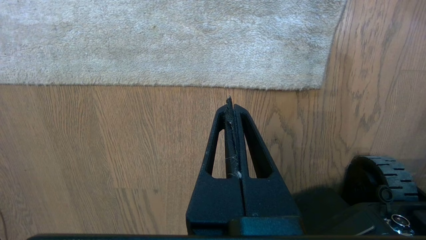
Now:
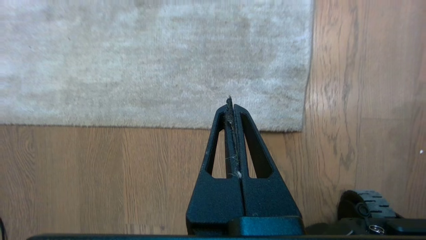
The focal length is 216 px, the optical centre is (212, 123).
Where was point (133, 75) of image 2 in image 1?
[91, 12]
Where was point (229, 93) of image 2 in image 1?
[228, 37]
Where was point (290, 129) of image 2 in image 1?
[306, 87]
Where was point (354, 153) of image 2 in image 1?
[380, 113]
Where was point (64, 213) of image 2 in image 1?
[47, 179]
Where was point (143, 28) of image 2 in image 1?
out of view
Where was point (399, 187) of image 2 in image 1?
[420, 149]
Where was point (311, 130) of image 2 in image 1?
[332, 86]
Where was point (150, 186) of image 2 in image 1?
[137, 151]
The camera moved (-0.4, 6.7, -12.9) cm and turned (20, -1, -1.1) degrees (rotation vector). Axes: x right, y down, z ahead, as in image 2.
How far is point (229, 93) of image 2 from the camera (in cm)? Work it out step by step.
Same point in image 1: (228, 37)
Lens distortion: small
With the camera's turn undone = (228, 37) rotated by (-20, 1, 1.1) degrees = (231, 117)
Disparity in y = 117 - 93 = 24 px
Pixels from centre = 117 - 123 = -6 px
Depth = (focal length * move down - pixels from centre * move ahead) / disparity = (216 * 6.7 - (-6) * (-12.9)) / 24 = (1447.2 - 77.4) / 24 = 1369.8 / 24 = 57.1 cm
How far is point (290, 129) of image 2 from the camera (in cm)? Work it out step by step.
Same point in image 1: (306, 87)
Lens distortion: small
With the camera's turn undone = (306, 87) rotated by (-20, 1, 1.1) degrees = (311, 165)
Disparity in y = 165 - 129 = 36 px
Pixels from centre = 165 - 123 = 42 px
Depth = (focal length * move down - pixels from centre * move ahead) / disparity = (216 * 6.7 - 42 * (-12.9)) / 36 = (1447.2 - (-541.8)) / 36 = 1989 / 36 = 55.2 cm
